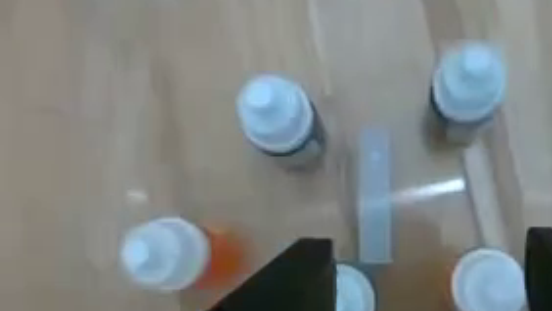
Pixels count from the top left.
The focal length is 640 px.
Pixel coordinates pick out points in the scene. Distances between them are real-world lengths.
1. Please give distance of the spot at [126, 12] from the spot at [237, 141]. Reply in plain English.
Straight line: 5.5 cm.
2. distance the spot at [159, 77] and the spot at [460, 165]
Reply in plain English.
Best guess: 9.4 cm.
3. Estimate the camera's range to the spot at [480, 10]. Reply in plain English.
It's 18.8 cm away.
4. From this vantage point, how far off is the spot at [83, 55]? Reply in plain English.
20.4 cm, roughly.
5. The spot at [126, 12] is how far from the camera? Reply in plain English.
Estimated at 20.4 cm.
6. How far does the spot at [237, 141] lie from the point of view of this shot? Reply in plain English.
19.1 cm, roughly.
7. Estimate the distance that separates the spot at [173, 192] and the spot at [83, 55]. Reply in plain English.
Best guess: 5.2 cm.
